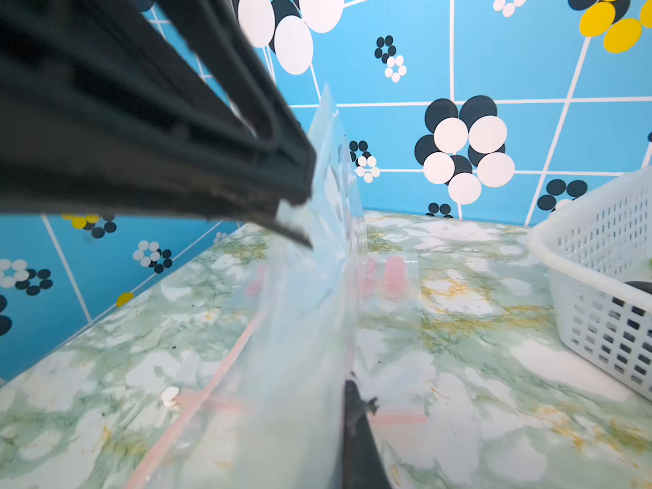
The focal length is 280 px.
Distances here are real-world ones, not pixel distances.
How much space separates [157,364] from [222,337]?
76mm

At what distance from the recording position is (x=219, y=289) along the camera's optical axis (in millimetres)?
446

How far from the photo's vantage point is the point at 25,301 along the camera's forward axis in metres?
0.396

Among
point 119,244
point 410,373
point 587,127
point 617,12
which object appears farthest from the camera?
point 119,244

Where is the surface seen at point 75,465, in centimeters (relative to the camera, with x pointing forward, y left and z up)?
(25.8, 21.9, -18.0)

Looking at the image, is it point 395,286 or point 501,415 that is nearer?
point 501,415

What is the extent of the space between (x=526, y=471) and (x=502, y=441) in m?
0.020

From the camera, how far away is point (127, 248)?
1.625 feet

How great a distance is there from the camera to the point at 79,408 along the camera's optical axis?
0.308m

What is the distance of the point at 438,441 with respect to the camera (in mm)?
224

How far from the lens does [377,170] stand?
565 millimetres

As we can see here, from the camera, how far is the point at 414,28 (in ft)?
1.405

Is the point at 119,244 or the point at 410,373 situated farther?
the point at 119,244

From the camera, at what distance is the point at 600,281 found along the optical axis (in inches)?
7.49

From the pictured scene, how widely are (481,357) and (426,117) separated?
367 millimetres

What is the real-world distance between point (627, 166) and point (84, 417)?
71.5 centimetres

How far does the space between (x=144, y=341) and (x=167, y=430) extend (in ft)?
0.476

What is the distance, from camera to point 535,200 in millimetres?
452

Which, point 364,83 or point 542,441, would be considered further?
point 364,83

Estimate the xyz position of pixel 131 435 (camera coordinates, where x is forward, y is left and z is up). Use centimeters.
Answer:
(27.2, 18.0, -16.5)

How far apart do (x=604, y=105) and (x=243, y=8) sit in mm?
622

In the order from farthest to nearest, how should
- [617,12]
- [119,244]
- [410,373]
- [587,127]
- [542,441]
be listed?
[119,244]
[587,127]
[617,12]
[410,373]
[542,441]

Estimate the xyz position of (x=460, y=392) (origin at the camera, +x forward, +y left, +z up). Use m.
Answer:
(0.251, -0.119, -0.122)
